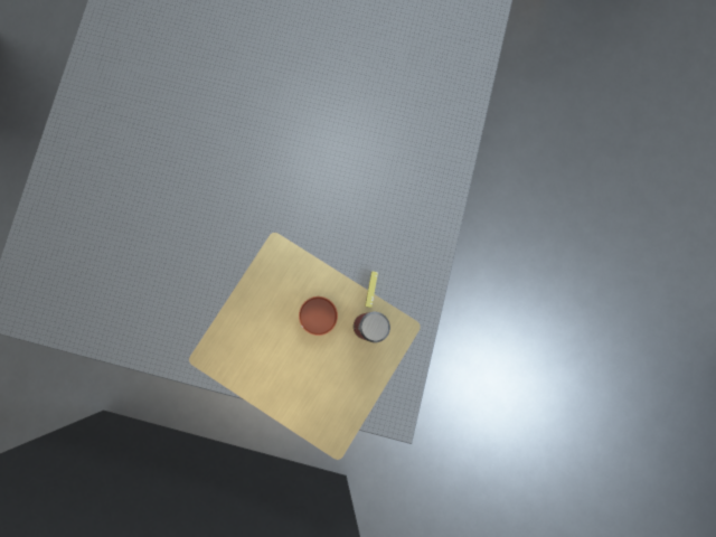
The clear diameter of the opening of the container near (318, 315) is 7.2 centimetres.
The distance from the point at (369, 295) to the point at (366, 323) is 13.1 centimetres.
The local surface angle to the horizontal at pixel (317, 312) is 0 deg.
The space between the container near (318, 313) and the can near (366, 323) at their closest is 3.4 centimetres.
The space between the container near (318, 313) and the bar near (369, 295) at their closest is 5.8 centimetres.
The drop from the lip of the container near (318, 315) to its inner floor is 3.6 centimetres.
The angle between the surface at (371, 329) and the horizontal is 0 deg.
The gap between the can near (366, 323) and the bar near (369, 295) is 1.2 centimetres.
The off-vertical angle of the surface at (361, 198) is 90 deg.
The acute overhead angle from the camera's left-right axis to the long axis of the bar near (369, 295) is 79 deg.
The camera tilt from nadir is 9 deg.
